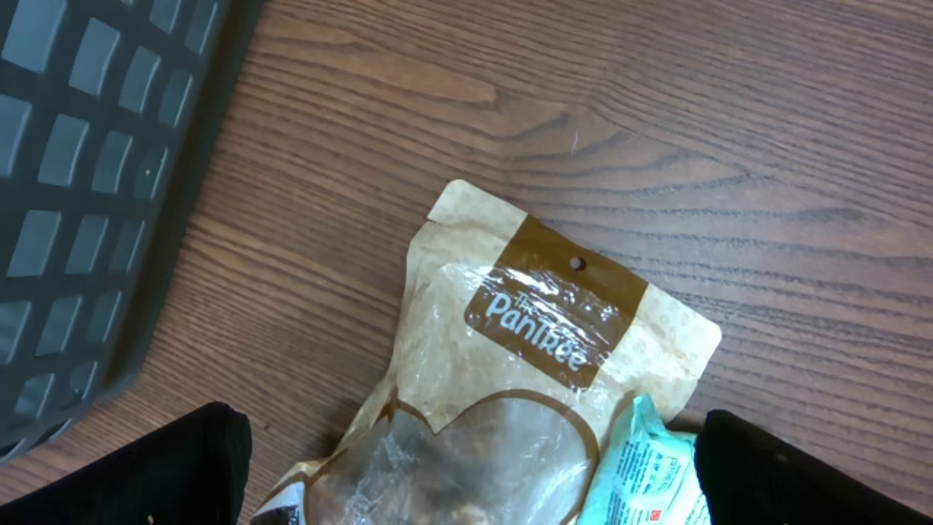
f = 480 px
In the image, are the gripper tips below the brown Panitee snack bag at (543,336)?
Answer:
Yes.
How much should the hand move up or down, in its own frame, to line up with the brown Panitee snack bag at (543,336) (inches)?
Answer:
Down 2.3 inches.
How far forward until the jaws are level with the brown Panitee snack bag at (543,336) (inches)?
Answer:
4.6 inches.
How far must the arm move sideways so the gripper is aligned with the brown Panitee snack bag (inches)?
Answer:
Right 1.4 inches.
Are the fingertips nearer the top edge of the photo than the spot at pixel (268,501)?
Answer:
Yes.
